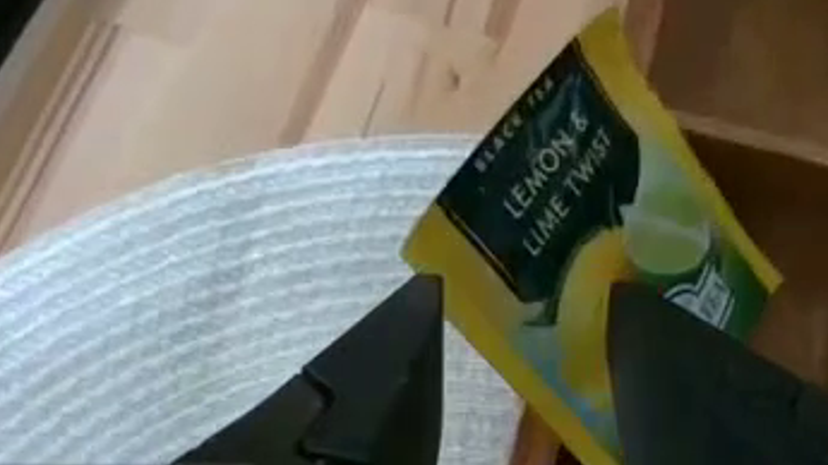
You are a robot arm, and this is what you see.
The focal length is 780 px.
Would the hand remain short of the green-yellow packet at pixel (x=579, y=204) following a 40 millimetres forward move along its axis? No.
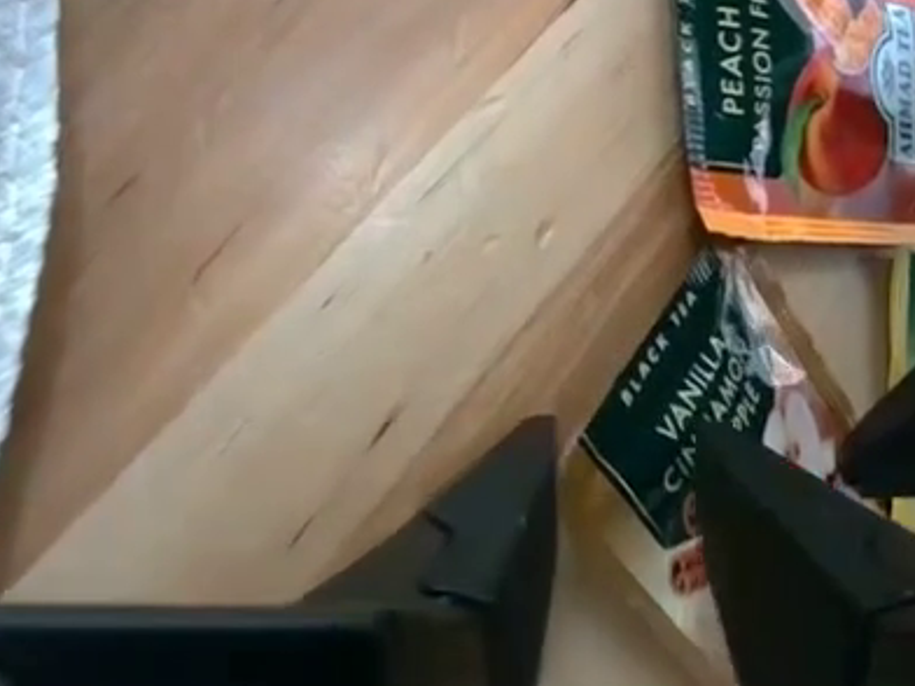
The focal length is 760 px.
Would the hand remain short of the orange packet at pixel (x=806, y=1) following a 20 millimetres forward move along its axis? Yes.
